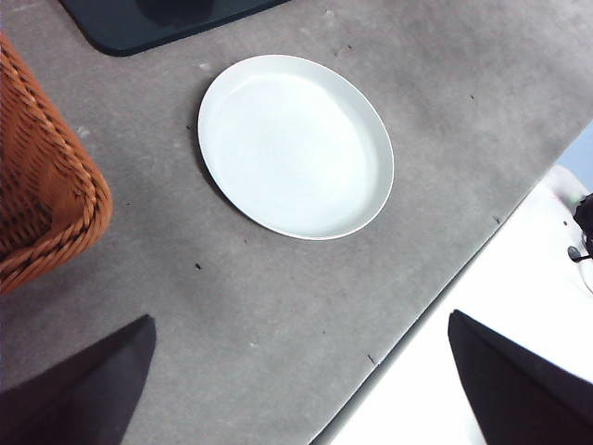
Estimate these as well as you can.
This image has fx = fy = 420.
Input: Give me the difference in range between the surface at (343, 313) and the surface at (17, 213), the first being farther. I need it in m.
Output: Something like 0.071m.
Input: What depth does the camera see the surface at (63, 197) at, in m?
Output: 0.268m or so.
Input: depth of the plate @ (294, 146)
I need it in m.
Output: It's about 0.392m away.
Input: More than 0.32m between the camera and the surface at (384, 74)? True or false?
Output: True
Input: Tell me how far into the scene the surface at (513, 268) sits, measured from the camera. I need it in m.
Output: Its depth is about 0.443m.
Input: is the surface at (576, 108) closer than 1m to the camera
True or false?
Output: True
Input: How far off is the surface at (574, 359) from whoever took this picture, in m?
Output: Somewhere near 0.429m.
Input: From the plate @ (294, 146), how far is the surface at (513, 268), in m?
Output: That's roughly 0.262m.
